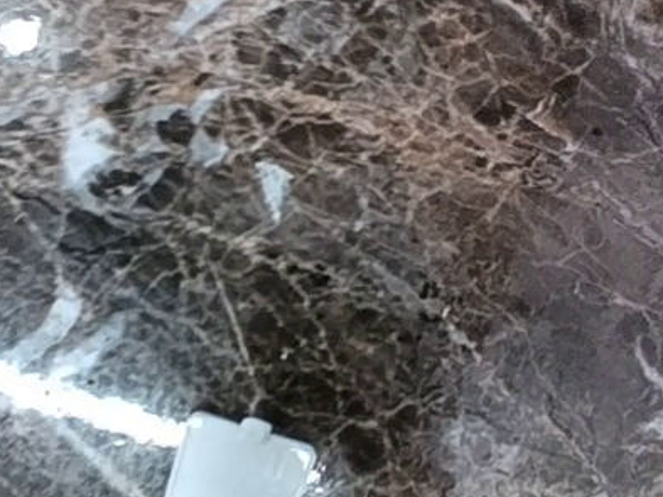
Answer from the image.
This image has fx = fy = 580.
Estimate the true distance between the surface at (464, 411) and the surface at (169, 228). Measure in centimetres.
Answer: 5.9
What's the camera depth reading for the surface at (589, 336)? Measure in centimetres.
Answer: 9.4
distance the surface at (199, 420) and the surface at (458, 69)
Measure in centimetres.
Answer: 7.2
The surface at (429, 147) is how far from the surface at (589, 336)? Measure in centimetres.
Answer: 4.3
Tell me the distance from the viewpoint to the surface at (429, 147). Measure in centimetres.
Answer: 8.6
